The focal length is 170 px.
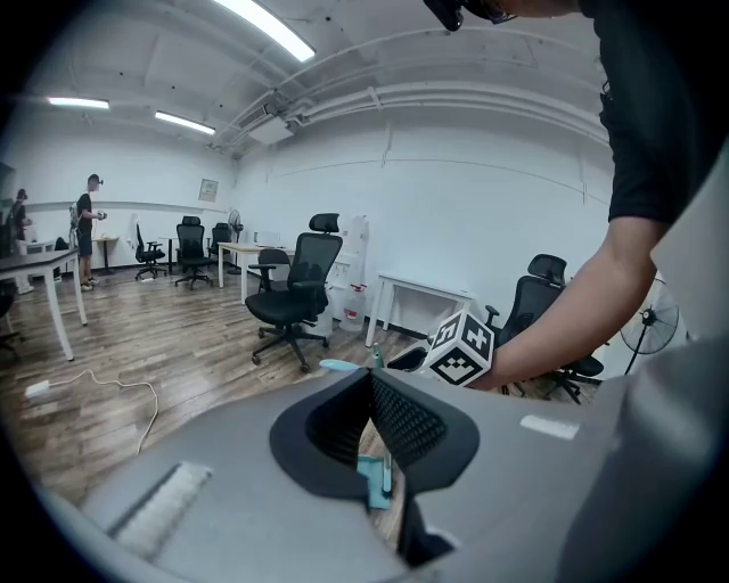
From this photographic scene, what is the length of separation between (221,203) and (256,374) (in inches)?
189.56

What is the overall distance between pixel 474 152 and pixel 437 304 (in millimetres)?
1837

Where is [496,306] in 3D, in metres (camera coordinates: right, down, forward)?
(1.412, 0.201, 1.612)

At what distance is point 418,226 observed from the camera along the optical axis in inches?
73.24

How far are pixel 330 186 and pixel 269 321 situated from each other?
2.126m

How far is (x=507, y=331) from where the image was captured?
1.124m

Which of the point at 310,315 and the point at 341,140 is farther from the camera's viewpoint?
the point at 341,140

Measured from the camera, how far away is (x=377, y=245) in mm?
2103

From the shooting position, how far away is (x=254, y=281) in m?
3.052

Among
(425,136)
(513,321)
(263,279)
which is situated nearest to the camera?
(513,321)

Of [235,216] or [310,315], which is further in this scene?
[235,216]

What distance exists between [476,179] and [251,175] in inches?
176.31

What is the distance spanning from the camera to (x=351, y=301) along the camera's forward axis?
191.0cm

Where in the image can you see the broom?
(337, 366)

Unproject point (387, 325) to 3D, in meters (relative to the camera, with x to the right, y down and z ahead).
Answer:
(0.270, 0.462, 2.125)

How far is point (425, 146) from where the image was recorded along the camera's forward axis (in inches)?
65.81

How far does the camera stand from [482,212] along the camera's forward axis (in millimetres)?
1543

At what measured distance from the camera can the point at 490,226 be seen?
1.530m
